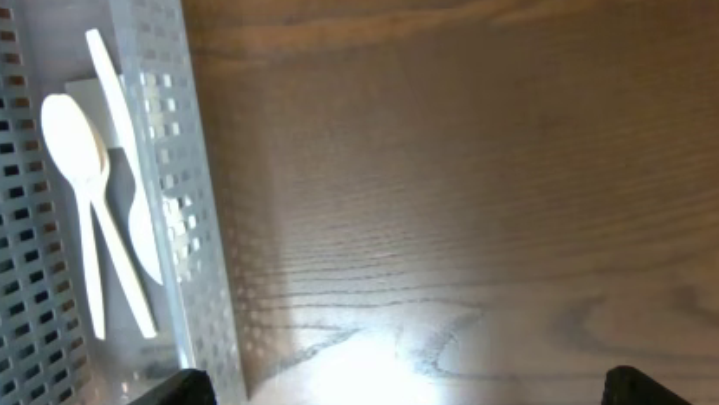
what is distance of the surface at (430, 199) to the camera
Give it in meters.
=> 0.358 m
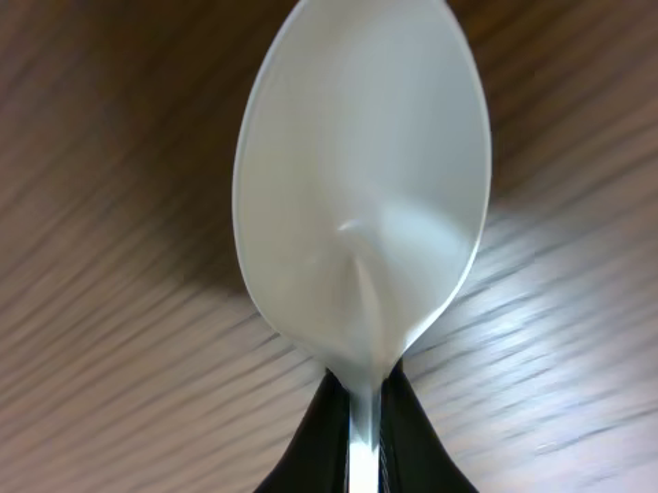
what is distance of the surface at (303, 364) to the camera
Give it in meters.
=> 0.096 m
